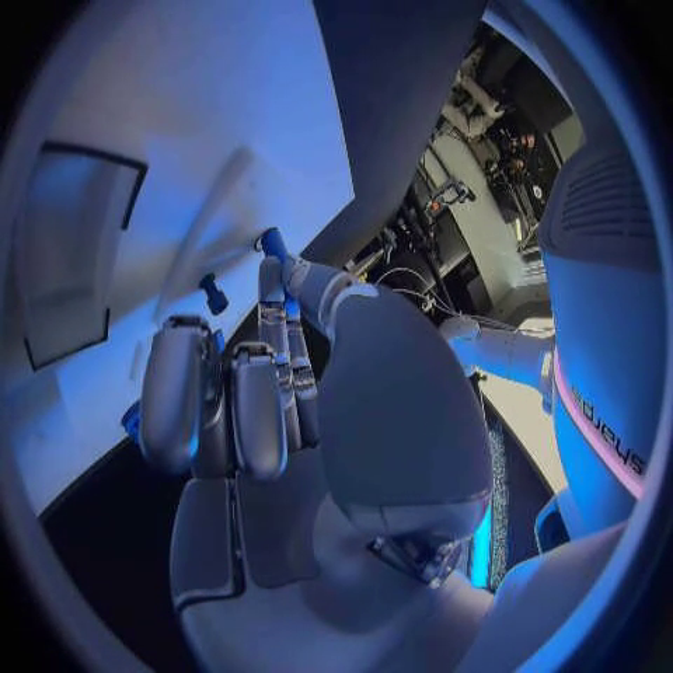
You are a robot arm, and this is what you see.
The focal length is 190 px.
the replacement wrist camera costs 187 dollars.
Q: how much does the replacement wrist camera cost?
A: it costs 187 dollars.
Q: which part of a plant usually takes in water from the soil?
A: the roots
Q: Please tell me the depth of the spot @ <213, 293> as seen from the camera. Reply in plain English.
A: The depth of the spot @ <213, 293> is 11.1 cm.
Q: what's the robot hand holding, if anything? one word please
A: nothing
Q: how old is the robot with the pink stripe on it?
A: i can't tell its age from the photo.
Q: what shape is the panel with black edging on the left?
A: roughly rectangular
